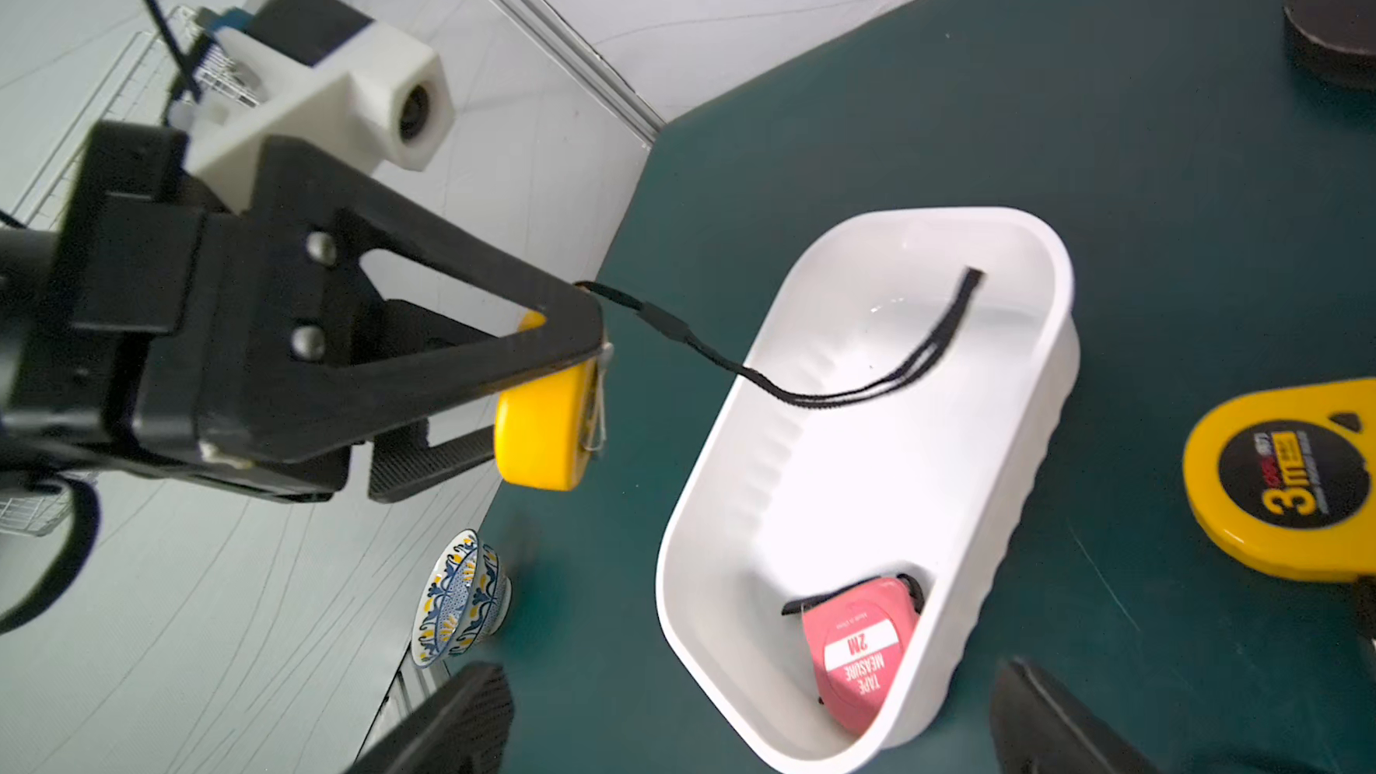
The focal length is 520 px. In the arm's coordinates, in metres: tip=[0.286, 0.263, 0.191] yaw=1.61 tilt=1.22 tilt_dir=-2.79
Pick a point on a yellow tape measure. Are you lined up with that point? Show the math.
Yellow tape measure: pixel (1309, 499)
Where the gripper would land if lowered straight down: (1039, 765)
Gap right in the image ≈ 0.111 m
Gap up in the image ≈ 0.062 m
Image right, in the arm's axes = (cos(yaw), sin(yaw)) = (cos(1.61), sin(1.61)) = (-0.039, 0.999)
Image up, in the arm's axes = (-sin(yaw), cos(yaw)) = (-0.999, -0.039)
Move = gap right × image right + gap up × image up = 0.111 × (-0.039, 0.999) + 0.062 × (-0.999, -0.039) = (-0.066, 0.108) m
New position = tip + move = (0.286, 0.263) + (-0.066, 0.108) = (0.220, 0.371) m
Length of the move = √((-0.066)² + 0.108²) = 0.127 m
Lined up (within 0.02 m)? 0.127 ≥ 0.02, so no
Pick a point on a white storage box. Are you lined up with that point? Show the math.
White storage box: pixel (822, 499)
Where the gripper would land if lowered straight down: (1039, 765)
Gap right in the image ≈ -0.082 m
Gap up in the image ≈ 0.132 m
Image right, in the arm's axes = (cos(yaw), sin(yaw)) = (cos(1.61), sin(1.61)) = (-0.039, 0.999)
Image up, in the arm's axes = (-sin(yaw), cos(yaw)) = (-0.999, -0.039)
Move = gap right × image right + gap up × image up = -0.082 × (-0.039, 0.999) + 0.132 × (-0.999, -0.039) = (-0.129, -0.087) m
New position = tip + move = (0.286, 0.263) + (-0.129, -0.087) = (0.157, 0.176) m
Length of the move = √((-0.129)² + (-0.087)²) = 0.156 m
Lined up (within 0.02 m)? 0.156 ≥ 0.02, so no
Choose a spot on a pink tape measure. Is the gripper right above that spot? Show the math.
Pink tape measure: pixel (858, 619)
Where the gripper would land if lowered straight down: (1039, 765)
Gap right in the image ≈ -0.058 m
Gap up in the image ≈ 0.057 m
Image right, in the arm's axes = (cos(yaw), sin(yaw)) = (cos(1.61), sin(1.61)) = (-0.039, 0.999)
Image up, in the arm's axes = (-sin(yaw), cos(yaw)) = (-0.999, -0.039)
Move = gap right × image right + gap up × image up = -0.058 × (-0.039, 0.999) + 0.057 × (-0.999, -0.039) = (-0.055, -0.060) m
New position = tip + move = (0.286, 0.263) + (-0.055, -0.060) = (0.231, 0.203) m
Length of the move = √((-0.055)² + (-0.060)²) = 0.081 m
Lined up (within 0.02 m)? 0.081 ≥ 0.02, so no
